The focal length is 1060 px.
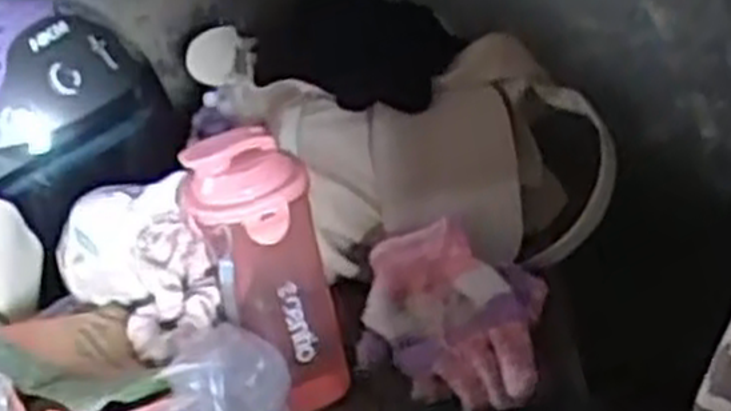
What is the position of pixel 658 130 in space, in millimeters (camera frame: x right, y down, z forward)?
(280, -73, 1024)

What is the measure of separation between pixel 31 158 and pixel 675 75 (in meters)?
0.593

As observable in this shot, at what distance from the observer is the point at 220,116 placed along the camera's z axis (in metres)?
0.878

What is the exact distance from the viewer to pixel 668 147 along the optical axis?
103.2 centimetres

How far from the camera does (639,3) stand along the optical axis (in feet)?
3.172

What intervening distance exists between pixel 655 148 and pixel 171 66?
0.473 m

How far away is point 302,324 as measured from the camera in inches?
27.98

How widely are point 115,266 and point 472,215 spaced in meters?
0.271

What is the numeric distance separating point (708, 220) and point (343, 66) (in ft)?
1.315

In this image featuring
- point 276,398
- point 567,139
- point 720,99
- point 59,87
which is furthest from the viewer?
point 720,99

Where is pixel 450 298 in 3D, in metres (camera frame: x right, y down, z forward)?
(0.058, 0.063, 0.730)

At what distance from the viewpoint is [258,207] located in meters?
0.656

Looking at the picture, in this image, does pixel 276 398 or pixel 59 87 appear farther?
pixel 59 87

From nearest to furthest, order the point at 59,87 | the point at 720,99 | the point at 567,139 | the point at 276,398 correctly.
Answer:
the point at 276,398, the point at 59,87, the point at 567,139, the point at 720,99

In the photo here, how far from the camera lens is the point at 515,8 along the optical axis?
0.936 meters

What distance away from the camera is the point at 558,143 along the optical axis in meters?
0.924

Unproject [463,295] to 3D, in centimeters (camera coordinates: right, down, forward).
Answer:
(6.7, 6.1, 73.1)

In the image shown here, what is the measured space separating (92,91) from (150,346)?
0.235 metres

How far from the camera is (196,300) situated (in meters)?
0.673

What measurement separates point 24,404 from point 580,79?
57.8 cm

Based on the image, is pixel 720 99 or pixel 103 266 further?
pixel 720 99

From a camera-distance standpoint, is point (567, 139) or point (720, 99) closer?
point (567, 139)

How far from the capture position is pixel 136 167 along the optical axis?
88.4 centimetres
